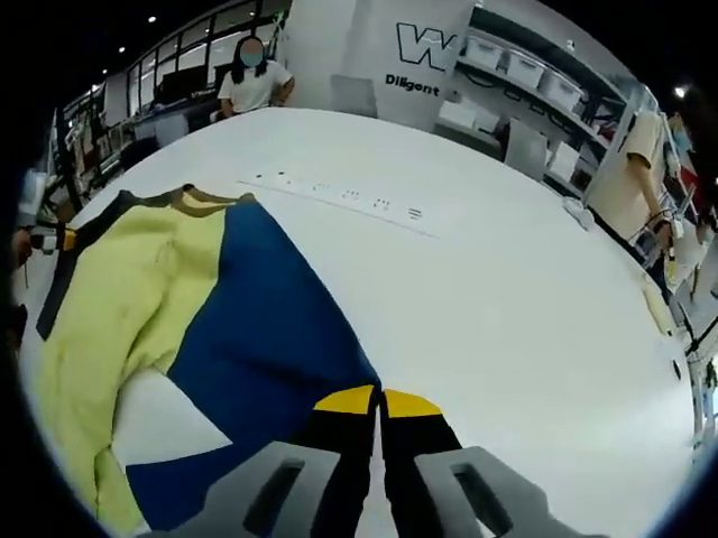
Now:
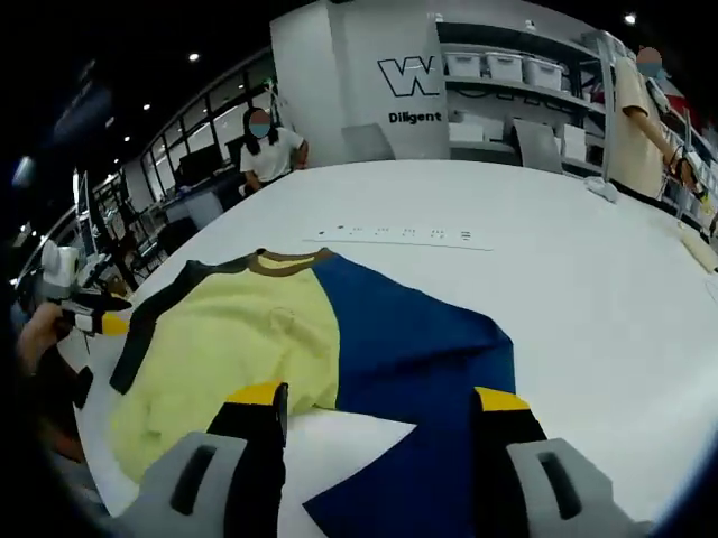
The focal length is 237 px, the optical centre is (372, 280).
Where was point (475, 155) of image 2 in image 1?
[458, 137]
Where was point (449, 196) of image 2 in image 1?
[412, 167]
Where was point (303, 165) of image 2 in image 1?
[282, 103]
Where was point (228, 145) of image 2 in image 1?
[216, 68]
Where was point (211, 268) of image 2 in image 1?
[138, 200]
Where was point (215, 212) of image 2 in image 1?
[178, 136]
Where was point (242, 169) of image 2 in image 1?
[220, 96]
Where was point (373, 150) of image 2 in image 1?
[356, 104]
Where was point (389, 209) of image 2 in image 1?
[341, 164]
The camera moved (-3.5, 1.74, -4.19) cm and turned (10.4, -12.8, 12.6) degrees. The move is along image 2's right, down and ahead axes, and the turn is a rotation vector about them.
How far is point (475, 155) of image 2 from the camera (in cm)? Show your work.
Same point in image 1: (458, 137)
Lens distortion: too large to triangulate
Depth: about 165.5 cm
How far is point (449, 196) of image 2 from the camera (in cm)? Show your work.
Same point in image 1: (412, 167)
Lens distortion: too large to triangulate
Depth: about 45.5 cm
